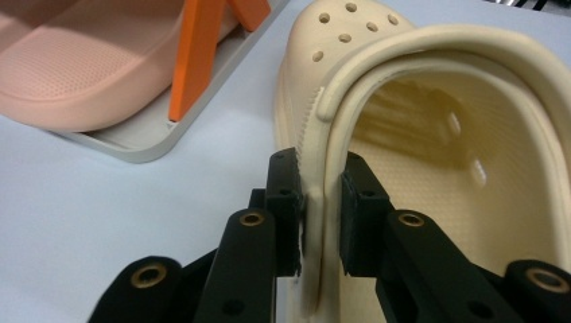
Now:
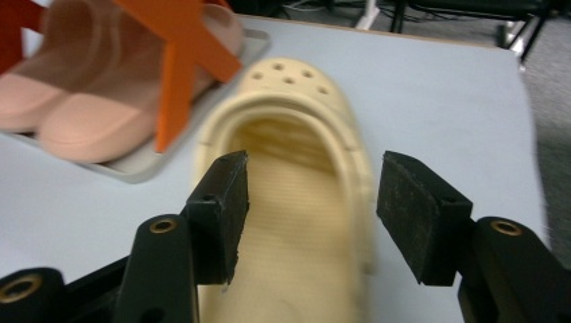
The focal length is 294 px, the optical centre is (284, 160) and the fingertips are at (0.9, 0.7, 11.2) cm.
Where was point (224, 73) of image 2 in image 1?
[254, 16]
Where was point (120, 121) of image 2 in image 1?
[117, 73]
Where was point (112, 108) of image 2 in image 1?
[101, 52]
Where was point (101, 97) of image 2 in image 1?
[82, 35]
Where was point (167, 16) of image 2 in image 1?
out of view
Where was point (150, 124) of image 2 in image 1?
[157, 79]
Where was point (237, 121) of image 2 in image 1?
[376, 83]
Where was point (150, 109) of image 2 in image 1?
[157, 58]
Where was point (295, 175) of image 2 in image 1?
[376, 160]
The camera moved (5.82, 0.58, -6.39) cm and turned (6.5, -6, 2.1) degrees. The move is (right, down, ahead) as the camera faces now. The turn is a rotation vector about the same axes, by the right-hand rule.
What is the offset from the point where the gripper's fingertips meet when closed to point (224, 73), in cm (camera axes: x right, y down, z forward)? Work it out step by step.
In image 1: (254, 16)
Lens distortion: small
Corrected for the turn = (254, 16) rotated by (-6.5, 6, -2.1) degrees = (281, 57)
Parallax in x = 281 - 224 = 57 px
Pixels from centre = 281 - 284 = -3 px
Depth = (focal length * move right - pixels from centre * move ahead) / parallax = (294 * 5.82 - (-3) * (-6.39)) / 57 = (1711.08 - 19.17) / 57 = 1691.91 / 57 = 29.7 cm
Right of the camera: about -6.1 cm
Down from the camera: about -8.9 cm
Offset = (right, down, depth) - fingertips = (-6.1, -8.9, 29.7) - (0.9, 0.7, 11.2) = (-7.0, -9.6, 18.5) cm
Is that point where the fingertips would close? no
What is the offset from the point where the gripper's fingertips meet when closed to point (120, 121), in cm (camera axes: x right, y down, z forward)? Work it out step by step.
In image 1: (117, 73)
Lens distortion: small
Corrected for the turn = (117, 73) rotated by (-6.5, 6, -2.1) degrees = (157, 117)
Parallax in x = 157 - 120 = 37 px
Pixels from centre = 157 - 284 = -127 px
Depth = (focal length * move right - pixels from centre * move ahead) / parallax = (294 * 5.82 - (-127) * (-6.39)) / 37 = (1711.08 - 811.53) / 37 = 899.55 / 37 = 24.3 cm
Right of the camera: about -13.7 cm
Down from the camera: about -3.3 cm
Offset = (right, down, depth) - fingertips = (-13.7, -3.3, 24.3) - (0.9, 0.7, 11.2) = (-14.6, -4.0, 13.1) cm
Is that point where the fingertips would close? no
